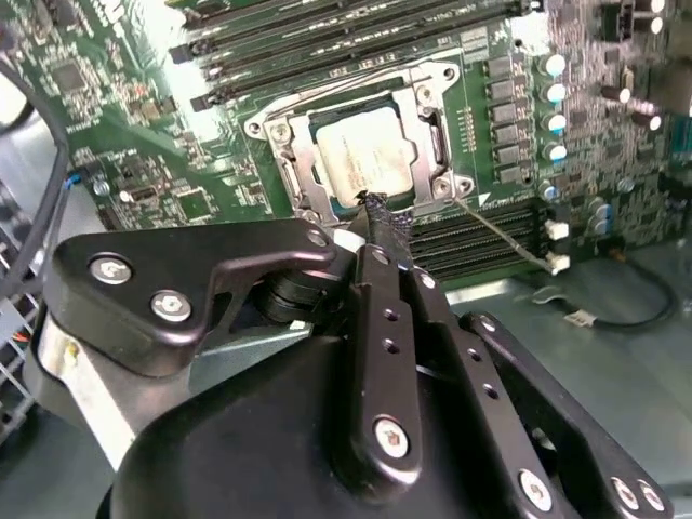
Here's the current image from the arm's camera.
Input: How far is point (487,229) from where the picture was taken?
Output: Depth: 232 mm.
Input: What's the camera's distance to the square silver-grey cpu seen at (368,157)?
Output: Roughly 205 mm.
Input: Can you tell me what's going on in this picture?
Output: A black robotic hand is reaching toward a CPU seated in a socket on a green computer motherboard, with memory slots on either side.
Input: Point (622,417) vs point (375,278): how much deeper into the scene is the first?
Output: About 59 mm.
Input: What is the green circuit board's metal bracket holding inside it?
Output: A square silver-grey CPU
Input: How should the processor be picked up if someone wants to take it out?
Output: Gently by its edges, after releasing the bracket
